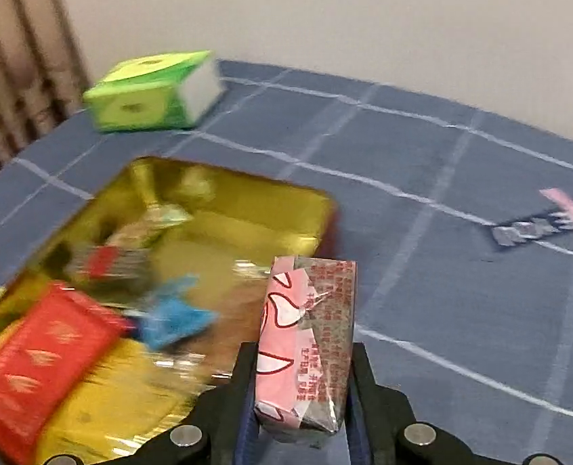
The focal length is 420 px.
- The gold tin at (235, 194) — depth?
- around 30.6cm
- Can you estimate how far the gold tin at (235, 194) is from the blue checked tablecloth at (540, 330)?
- around 23.1cm
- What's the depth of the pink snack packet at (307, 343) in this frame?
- around 10.3cm
